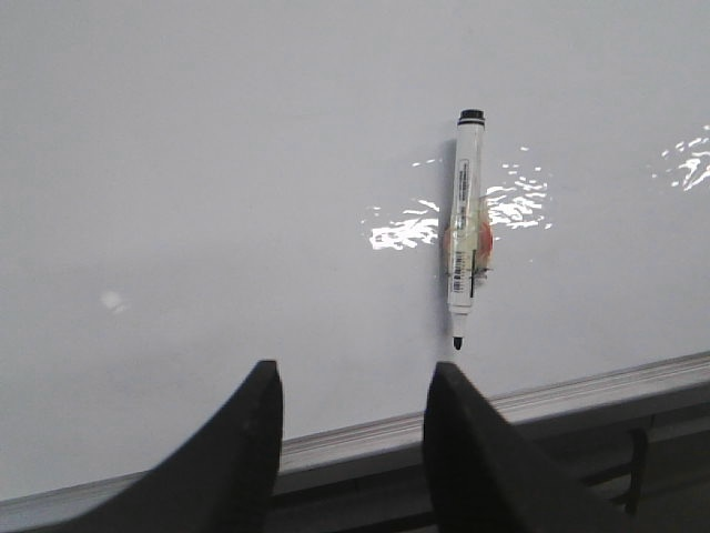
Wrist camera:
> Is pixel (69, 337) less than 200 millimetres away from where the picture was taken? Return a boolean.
False
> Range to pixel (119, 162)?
Depth: 324 millimetres.
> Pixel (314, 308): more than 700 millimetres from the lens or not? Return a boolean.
False
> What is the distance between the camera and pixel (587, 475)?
Roughly 436 millimetres from the viewpoint.
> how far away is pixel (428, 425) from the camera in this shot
Its depth is about 112 millimetres.
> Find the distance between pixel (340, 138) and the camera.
That's 330 millimetres.
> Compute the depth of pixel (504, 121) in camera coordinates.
Close to 335 millimetres.
